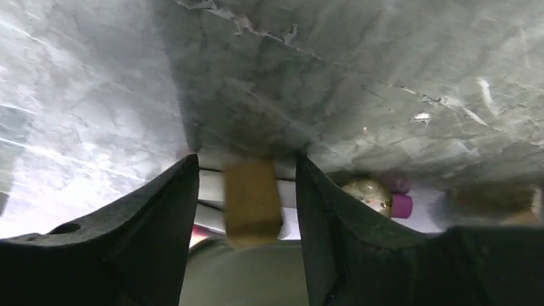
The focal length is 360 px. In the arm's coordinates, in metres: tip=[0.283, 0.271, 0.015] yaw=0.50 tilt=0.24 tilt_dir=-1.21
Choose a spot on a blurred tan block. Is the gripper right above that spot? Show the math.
Blurred tan block: at (249, 202)
Going straight down, the gripper lands at: (245, 162)
Offset right in the image ~ 0.001 m
Offset up in the image ~ -0.004 m
Image right, in the arm's axes = (cos(yaw), sin(yaw)) = (cos(0.50), sin(0.50)) = (0.878, 0.479)
Image up, in the arm's axes = (-sin(yaw), cos(yaw)) = (-0.479, 0.878)
Move = offset right * image right + offset up * image up = 0.001 * (0.878, 0.479) + (-0.004) * (-0.479, 0.878) = (0.003, -0.003) m
New position = tip + move = (0.283, 0.271) + (0.003, -0.003) = (0.286, 0.268) m
Distance to move = sqrt(0.003**2 + (-0.003)**2) = 0.004 m
Lined up (within 0.02 m)? 0.004 < 0.02, so yes
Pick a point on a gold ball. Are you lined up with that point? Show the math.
Gold ball: at (368, 192)
Going straight down, the gripper lands at: (245, 162)
Offset right in the image ~ 0.051 m
Offset up in the image ~ -0.009 m
Image right, in the arm's axes = (cos(yaw), sin(yaw)) = (cos(0.50), sin(0.50)) = (0.878, 0.479)
Image up, in the arm's axes = (-sin(yaw), cos(yaw)) = (-0.479, 0.878)
Move = offset right * image right + offset up * image up = 0.051 * (0.878, 0.479) + (-0.009) * (-0.479, 0.878) = (0.049, 0.017) m
New position = tip + move = (0.283, 0.271) + (0.049, 0.017) = (0.332, 0.288) m
Distance to move = sqrt(0.049**2 + 0.017**2) = 0.052 m
Lined up (within 0.02 m)? 0.052 >= 0.02, so no
